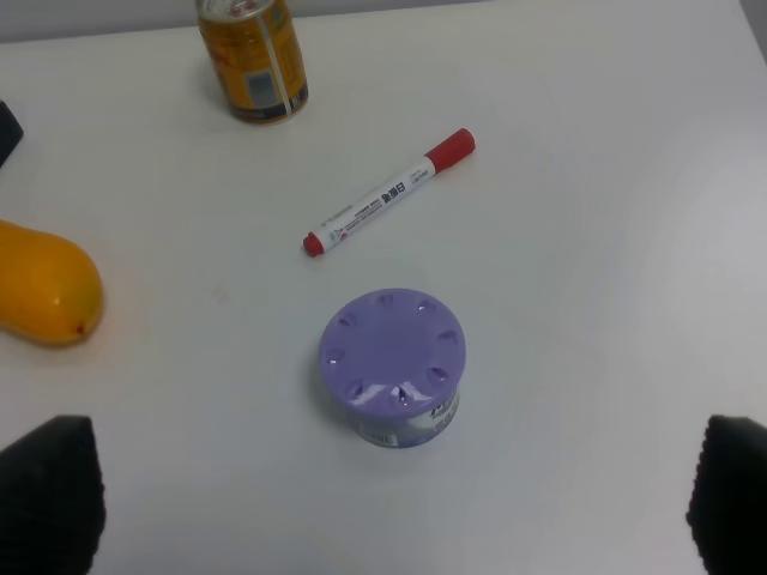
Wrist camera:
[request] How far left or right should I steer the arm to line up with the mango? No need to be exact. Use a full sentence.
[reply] To be in line with the mango, the fingertips should slide 19 cm to the left.
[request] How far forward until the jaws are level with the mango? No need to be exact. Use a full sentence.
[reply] In the gripper's forward direction, the gap from the tips to the mango measures 29 cm.
